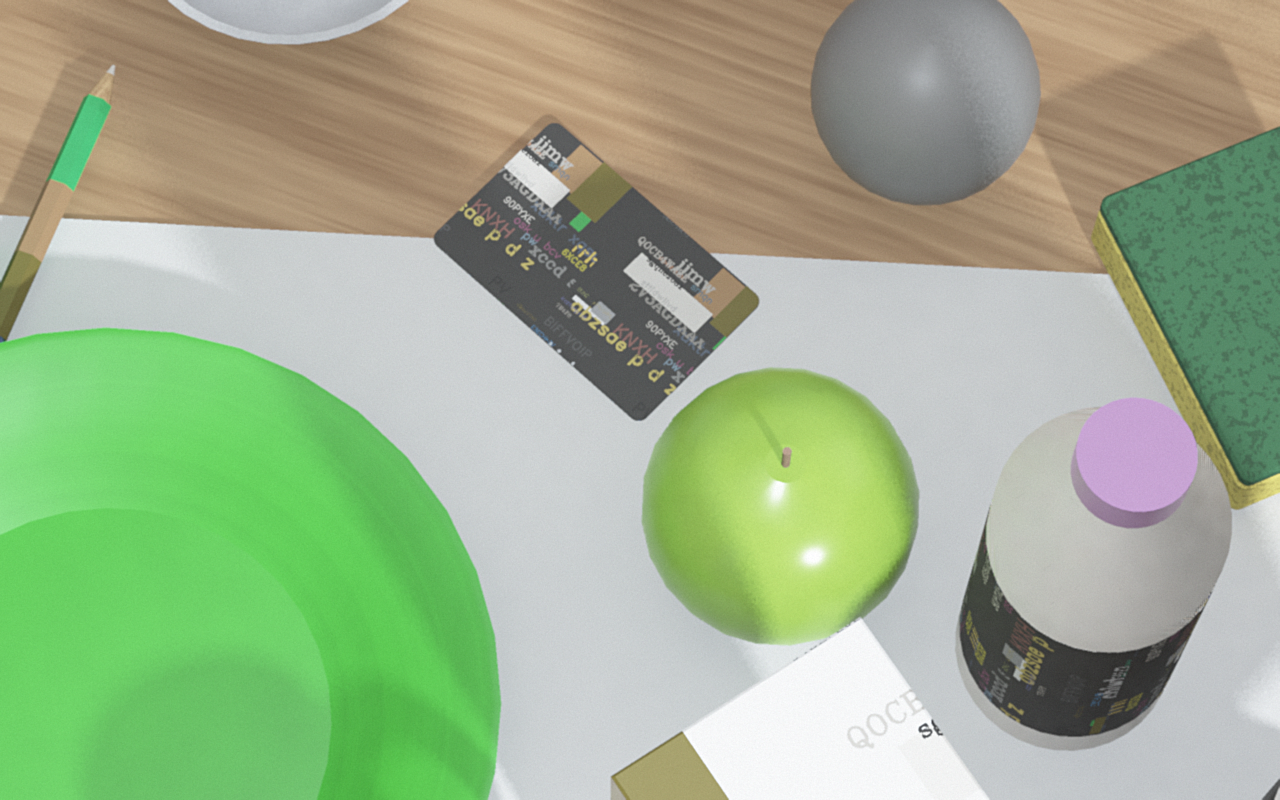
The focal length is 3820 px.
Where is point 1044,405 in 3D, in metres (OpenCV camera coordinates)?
(0.119, 0.002, 1.123)

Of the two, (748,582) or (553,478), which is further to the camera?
(553,478)

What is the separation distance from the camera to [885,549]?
3.444 ft

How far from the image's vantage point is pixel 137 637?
109.2cm

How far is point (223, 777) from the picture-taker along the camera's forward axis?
1078 mm

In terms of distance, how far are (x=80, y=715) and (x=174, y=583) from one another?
0.047 m

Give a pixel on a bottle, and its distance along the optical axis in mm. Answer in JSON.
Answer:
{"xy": [1091, 574], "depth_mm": 969}

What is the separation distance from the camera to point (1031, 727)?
1.072 metres

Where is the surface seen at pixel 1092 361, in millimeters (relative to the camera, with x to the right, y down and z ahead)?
(134, -11, 1128)

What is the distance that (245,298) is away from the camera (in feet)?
3.718

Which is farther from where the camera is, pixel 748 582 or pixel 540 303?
pixel 540 303

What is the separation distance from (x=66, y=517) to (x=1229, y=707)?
33.9 cm

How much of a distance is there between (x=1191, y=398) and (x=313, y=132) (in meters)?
0.275

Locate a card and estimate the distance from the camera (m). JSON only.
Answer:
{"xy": [596, 271], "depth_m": 1.136}

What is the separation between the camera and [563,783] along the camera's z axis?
42.61 inches

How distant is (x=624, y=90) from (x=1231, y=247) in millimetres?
190

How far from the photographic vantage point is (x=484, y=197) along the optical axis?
1144mm

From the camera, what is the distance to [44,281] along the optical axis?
1.135 meters
